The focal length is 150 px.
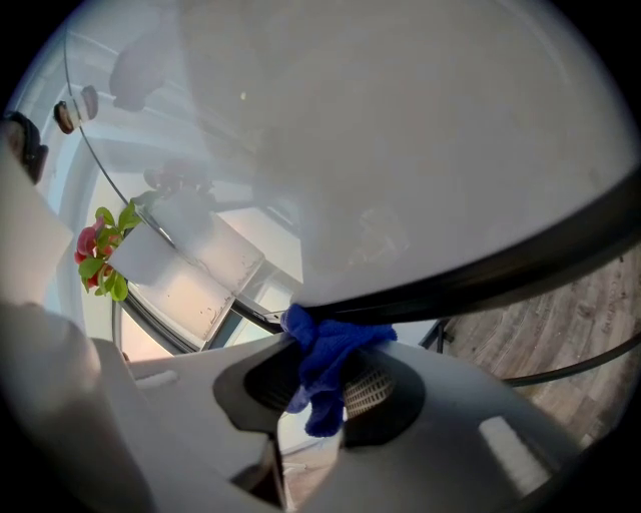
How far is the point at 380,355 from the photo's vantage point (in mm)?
68

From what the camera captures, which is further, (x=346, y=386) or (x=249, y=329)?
(x=249, y=329)

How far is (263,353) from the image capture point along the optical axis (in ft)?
0.220

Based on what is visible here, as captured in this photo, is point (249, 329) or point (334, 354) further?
point (249, 329)

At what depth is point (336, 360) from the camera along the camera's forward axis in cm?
8.1

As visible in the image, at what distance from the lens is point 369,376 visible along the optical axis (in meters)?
0.066

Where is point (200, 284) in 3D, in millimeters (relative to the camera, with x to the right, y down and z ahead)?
(-135, 32, 143)

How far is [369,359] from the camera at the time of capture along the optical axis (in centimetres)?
6.9

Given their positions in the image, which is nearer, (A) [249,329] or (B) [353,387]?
(B) [353,387]

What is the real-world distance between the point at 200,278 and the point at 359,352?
177mm

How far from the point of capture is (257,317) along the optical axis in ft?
0.745

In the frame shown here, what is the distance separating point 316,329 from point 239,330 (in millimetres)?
895

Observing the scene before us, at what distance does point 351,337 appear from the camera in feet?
0.271

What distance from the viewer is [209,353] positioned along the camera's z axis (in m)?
0.059

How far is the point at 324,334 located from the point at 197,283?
0.152 m

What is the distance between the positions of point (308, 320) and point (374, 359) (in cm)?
4.6

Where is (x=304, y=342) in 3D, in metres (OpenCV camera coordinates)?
(-0.010, 0.054, 0.086)
